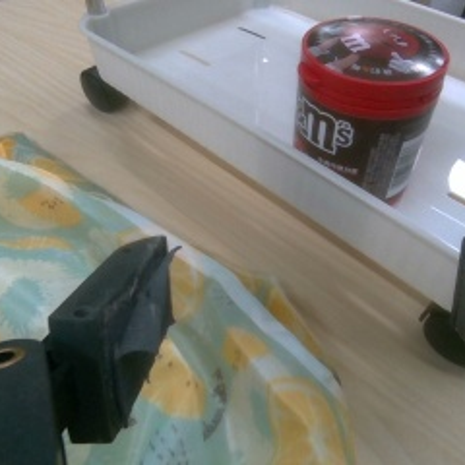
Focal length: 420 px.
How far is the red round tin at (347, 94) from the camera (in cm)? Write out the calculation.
Physical size ≈ 5.9 cm
Opposite edges: (301, 78), (426, 124)
Size in the image = √((426 - 301)² + (124 - 78)²) = 133 px
Depth = focal length × physical size / size in the image = 420 × 5.9 / 133 = 18.6 cm
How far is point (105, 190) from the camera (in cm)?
27.9
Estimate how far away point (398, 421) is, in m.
0.187
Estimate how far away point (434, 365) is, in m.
0.204
